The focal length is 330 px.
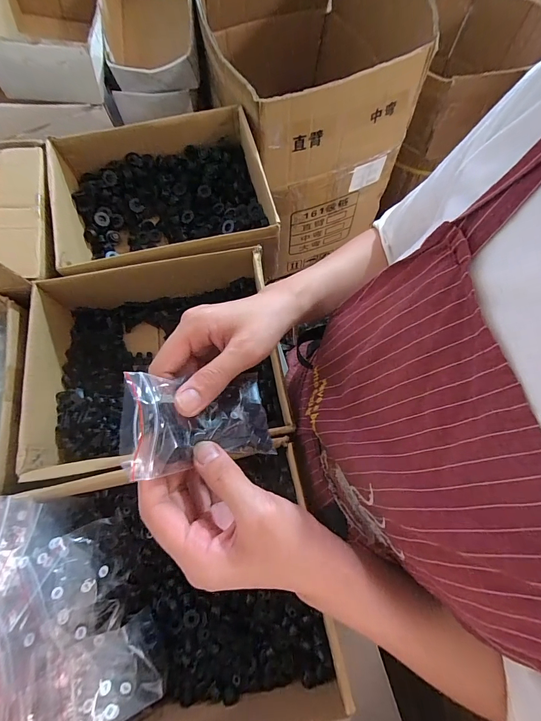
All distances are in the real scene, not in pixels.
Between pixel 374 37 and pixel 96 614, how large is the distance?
130.4 centimetres

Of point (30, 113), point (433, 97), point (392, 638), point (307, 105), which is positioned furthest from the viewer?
point (433, 97)

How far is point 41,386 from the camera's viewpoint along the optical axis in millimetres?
423

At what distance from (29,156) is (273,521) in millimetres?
611

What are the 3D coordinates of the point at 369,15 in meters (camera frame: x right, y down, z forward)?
(0.242, -0.853, 0.785)

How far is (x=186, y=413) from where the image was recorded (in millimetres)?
225

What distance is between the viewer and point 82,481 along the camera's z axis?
35.8 centimetres

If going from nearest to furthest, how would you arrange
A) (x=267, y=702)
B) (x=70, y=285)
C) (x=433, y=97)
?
(x=267, y=702) → (x=70, y=285) → (x=433, y=97)

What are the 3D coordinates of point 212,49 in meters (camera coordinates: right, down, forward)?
(-0.093, -0.502, 0.510)

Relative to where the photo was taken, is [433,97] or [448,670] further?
[433,97]

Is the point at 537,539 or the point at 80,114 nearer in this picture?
the point at 537,539

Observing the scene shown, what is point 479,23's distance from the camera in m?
0.945

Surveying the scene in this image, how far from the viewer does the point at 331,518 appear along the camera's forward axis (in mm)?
353

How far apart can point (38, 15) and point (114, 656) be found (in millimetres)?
1107

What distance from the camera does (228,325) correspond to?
24.8cm

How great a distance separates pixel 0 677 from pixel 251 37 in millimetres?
1203

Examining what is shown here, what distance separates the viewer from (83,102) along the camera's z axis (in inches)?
22.80

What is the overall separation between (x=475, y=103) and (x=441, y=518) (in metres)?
0.930

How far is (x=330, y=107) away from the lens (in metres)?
0.506

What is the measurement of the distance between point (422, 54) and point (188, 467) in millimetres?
683

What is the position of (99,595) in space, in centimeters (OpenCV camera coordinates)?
(-18.8, 25.7, 36.8)

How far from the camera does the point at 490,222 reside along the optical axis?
0.188m

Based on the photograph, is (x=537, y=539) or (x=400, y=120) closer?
(x=537, y=539)
